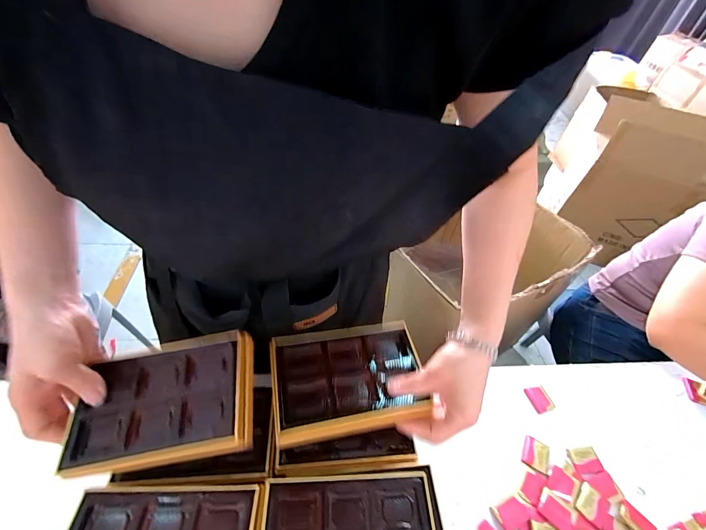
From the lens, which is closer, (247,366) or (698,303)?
(247,366)

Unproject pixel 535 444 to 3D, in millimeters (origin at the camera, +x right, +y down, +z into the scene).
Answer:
(258, 254, 448)

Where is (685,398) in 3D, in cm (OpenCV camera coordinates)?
(55.4, 22.2, 52.7)

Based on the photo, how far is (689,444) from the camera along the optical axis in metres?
0.477

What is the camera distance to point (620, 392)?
1.718 ft

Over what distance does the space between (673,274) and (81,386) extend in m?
0.880

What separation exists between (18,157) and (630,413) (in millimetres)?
842

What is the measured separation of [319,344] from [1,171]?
1.101ft

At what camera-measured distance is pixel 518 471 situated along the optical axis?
1.400 ft

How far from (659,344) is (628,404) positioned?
12.7cm

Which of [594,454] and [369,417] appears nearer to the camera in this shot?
[369,417]

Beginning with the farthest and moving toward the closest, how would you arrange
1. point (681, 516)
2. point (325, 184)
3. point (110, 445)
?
point (681, 516)
point (110, 445)
point (325, 184)

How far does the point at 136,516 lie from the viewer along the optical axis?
0.295 meters

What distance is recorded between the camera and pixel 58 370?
0.955ft

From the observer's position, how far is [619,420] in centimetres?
49.2

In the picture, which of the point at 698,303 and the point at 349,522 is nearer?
the point at 349,522

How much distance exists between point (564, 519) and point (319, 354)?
0.361 metres

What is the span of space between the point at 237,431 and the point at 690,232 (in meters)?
0.859

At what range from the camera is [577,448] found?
1.490ft

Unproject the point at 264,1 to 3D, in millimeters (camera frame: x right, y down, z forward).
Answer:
(-37, -109, 131)

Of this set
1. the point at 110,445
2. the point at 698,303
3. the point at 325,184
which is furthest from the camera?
the point at 698,303

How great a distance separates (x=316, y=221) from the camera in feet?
0.699

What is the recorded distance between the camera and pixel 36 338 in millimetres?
287
